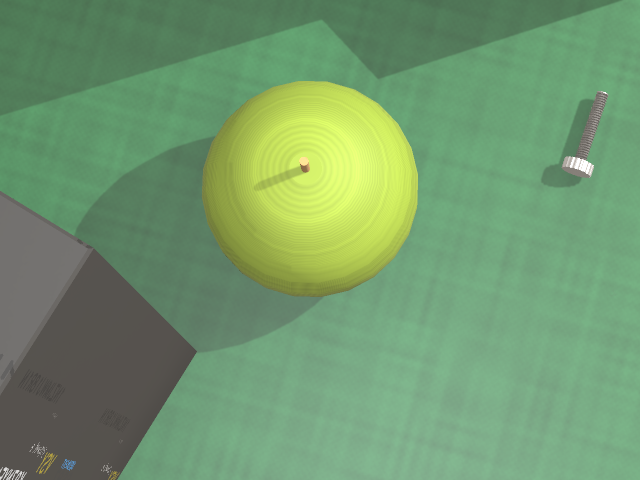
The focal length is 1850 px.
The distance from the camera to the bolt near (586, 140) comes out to 58.1 cm.
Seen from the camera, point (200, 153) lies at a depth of 59.3 cm.
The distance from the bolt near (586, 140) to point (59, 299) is 24.8 cm.
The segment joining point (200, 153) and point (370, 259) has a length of 8.1 cm.
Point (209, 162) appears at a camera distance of 54.8 cm.
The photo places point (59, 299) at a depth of 38.0 cm.
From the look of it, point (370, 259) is 54.1 cm from the camera.
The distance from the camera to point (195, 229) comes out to 58.8 cm.
